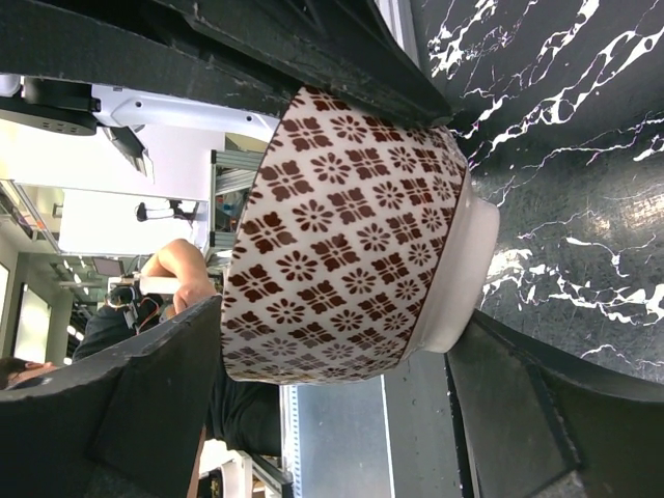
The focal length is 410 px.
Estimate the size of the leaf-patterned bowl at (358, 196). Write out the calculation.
True size ≈ 7.5 cm
Edge pixels: (322, 382), (399, 128)
Apparent size = √((399 − 322)² + (382 − 128)²) = 265 px
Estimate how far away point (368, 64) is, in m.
0.097
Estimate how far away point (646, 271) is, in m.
0.252
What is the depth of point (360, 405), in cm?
57.1
